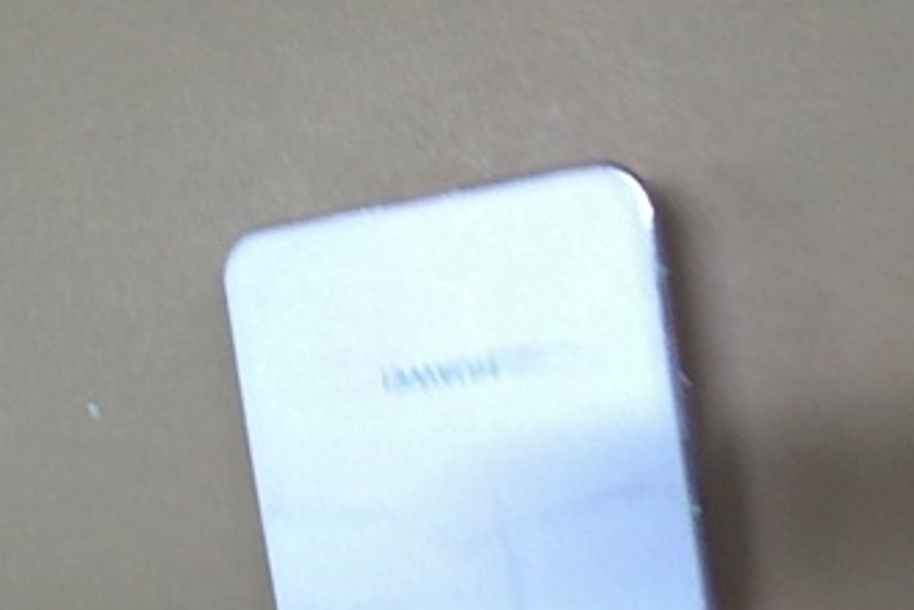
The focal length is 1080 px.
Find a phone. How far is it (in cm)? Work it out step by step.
Pixel: (463, 378)
Opposite edges: (258, 491), (686, 427)
Apparent size = √((686 − 258)² + (491 − 427)²) = 433 px
True size ≈ 7.4 cm
Depth = focal length × true size ÷ apparent size = 1080 × 7.4 ÷ 433 = 18.5 cm
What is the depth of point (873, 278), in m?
0.178
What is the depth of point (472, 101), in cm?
19.0
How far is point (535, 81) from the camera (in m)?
0.187
